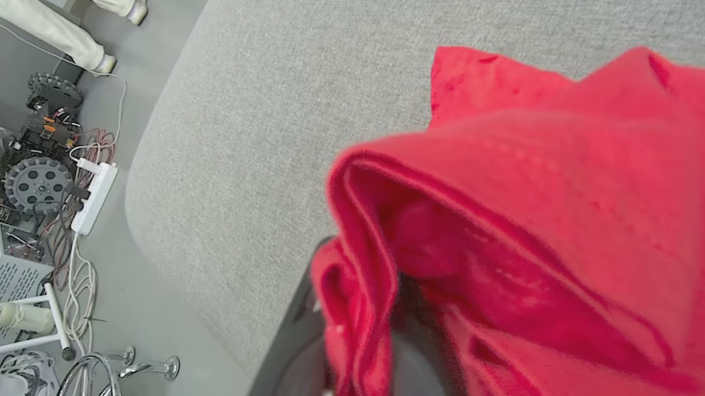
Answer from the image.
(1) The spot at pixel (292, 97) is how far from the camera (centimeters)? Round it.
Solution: about 32 cm
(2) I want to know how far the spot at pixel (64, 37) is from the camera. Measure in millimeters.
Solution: about 2081 mm
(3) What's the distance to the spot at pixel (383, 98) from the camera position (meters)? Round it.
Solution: about 0.26 m
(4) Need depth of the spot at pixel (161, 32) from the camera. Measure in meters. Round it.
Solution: about 2.03 m
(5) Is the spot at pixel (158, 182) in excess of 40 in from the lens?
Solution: nope
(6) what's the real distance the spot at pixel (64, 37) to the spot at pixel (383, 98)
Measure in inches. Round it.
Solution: about 92 in
